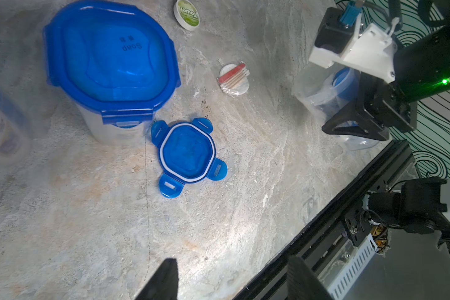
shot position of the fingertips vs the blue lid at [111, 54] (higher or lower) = lower
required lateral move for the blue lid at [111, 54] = left
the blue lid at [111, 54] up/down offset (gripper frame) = up by 8 centimeters
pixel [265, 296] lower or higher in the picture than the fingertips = lower
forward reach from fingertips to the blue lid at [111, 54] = 10 centimeters
